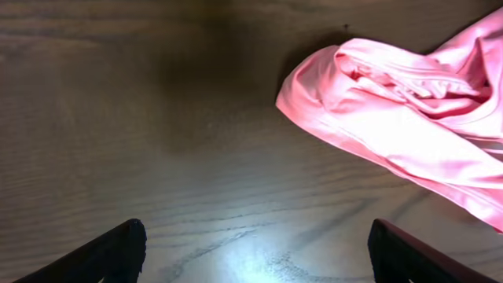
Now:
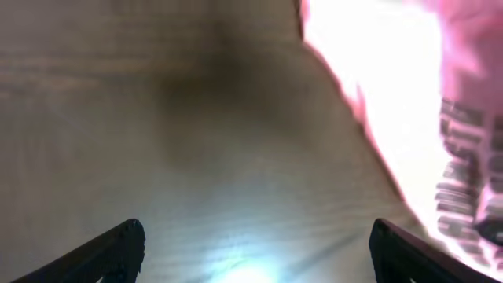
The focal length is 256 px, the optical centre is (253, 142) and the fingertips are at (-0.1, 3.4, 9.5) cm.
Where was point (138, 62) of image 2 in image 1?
[137, 24]
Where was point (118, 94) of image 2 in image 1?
[118, 60]
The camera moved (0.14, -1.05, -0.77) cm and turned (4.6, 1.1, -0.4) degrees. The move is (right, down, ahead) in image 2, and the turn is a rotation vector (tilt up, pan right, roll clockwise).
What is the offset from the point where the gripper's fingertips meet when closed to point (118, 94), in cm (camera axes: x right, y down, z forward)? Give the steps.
Same point in image 1: (118, 60)
Lens distortion: small
Corrected for the turn = (118, 60) rotated by (-4.6, -1.1, 0.4) degrees = (115, 80)
Parallax in y = 80 - 94 = -14 px
Pixels from centre = 80 - 142 = -62 px
Depth = (focal length * move down - pixels from centre * move ahead) / parallax = (256 * (-1.05) - (-62) * (-0.77)) / (-14) = (-268.8 - 47.74) / (-14) = -316.54 / (-14) = 22.6 cm
Right of the camera ≈ -12.1 cm
Down from the camera ≈ -4.2 cm
From the fingertips = (right, down, depth) - fingertips = (-12.1, -4.2, 22.6) - (-0.1, 3.4, 9.5) = (-12.0, -7.6, 13.1) cm
Between the fingers? no
